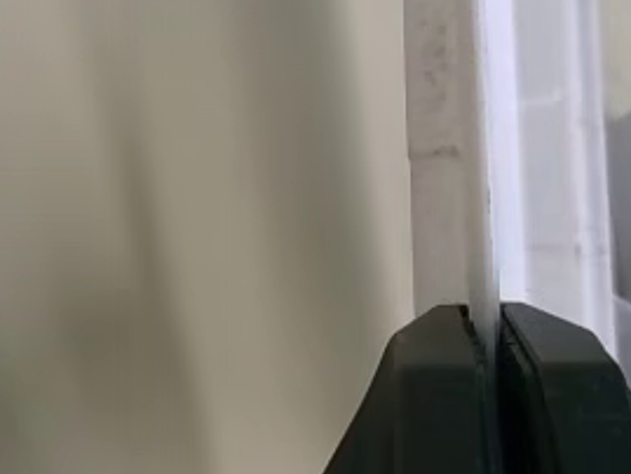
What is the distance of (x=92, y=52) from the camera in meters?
0.186

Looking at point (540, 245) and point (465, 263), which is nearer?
point (465, 263)

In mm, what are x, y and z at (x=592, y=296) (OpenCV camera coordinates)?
(51, 11, 167)

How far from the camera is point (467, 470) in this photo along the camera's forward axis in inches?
2.58

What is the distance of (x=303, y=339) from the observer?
0.676ft

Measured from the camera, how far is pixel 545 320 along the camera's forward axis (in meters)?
0.087

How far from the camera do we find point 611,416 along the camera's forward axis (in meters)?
0.070

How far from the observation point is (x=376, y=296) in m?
0.235

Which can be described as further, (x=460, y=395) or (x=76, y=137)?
(x=76, y=137)

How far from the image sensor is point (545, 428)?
0.069 meters

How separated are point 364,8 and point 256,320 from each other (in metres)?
0.127

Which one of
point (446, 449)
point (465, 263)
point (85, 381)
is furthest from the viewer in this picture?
point (85, 381)

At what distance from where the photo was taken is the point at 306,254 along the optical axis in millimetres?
217

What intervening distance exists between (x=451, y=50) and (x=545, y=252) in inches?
2.88

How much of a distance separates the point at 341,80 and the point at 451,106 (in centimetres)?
16.2

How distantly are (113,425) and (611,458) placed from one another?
0.109 meters

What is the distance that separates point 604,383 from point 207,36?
163 mm

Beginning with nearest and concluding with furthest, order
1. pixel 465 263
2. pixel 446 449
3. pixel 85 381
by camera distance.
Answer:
pixel 446 449 < pixel 465 263 < pixel 85 381

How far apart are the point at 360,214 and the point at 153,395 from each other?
91 mm

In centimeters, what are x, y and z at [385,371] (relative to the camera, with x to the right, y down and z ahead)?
(0.6, 1.1, 7.9)

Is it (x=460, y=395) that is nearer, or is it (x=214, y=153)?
(x=460, y=395)

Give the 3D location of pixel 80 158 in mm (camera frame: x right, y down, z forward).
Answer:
(-42, -14, 174)

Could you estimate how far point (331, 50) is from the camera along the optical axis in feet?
0.850
